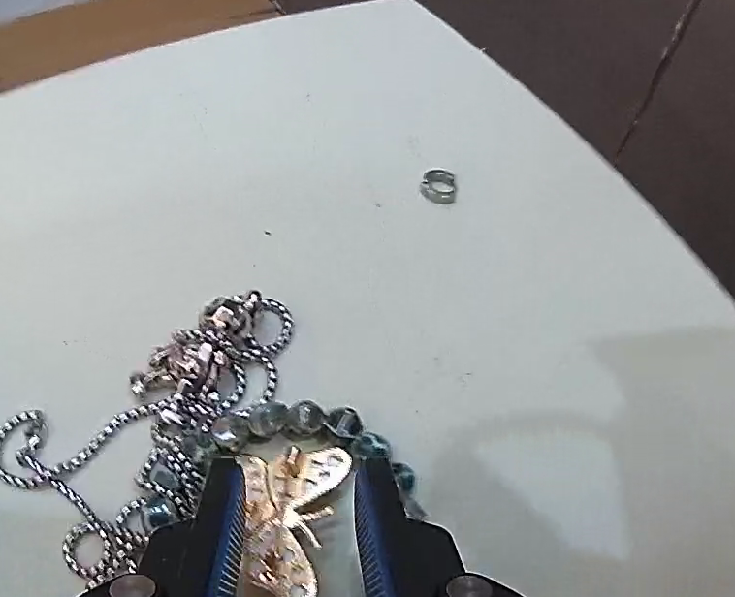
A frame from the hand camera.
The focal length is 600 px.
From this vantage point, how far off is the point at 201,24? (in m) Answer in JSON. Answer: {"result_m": 1.031}
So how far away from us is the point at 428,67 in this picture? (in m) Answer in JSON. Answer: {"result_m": 0.250}
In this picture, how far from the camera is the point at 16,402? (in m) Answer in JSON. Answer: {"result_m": 0.136}
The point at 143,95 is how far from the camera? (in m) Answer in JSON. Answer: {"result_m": 0.212}
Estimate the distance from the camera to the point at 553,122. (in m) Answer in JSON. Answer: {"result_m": 0.241}
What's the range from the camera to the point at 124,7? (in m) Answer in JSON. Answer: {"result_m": 1.049}
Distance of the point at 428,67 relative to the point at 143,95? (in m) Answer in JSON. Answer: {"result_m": 0.122}
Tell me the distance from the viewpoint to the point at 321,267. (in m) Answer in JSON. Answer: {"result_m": 0.178}
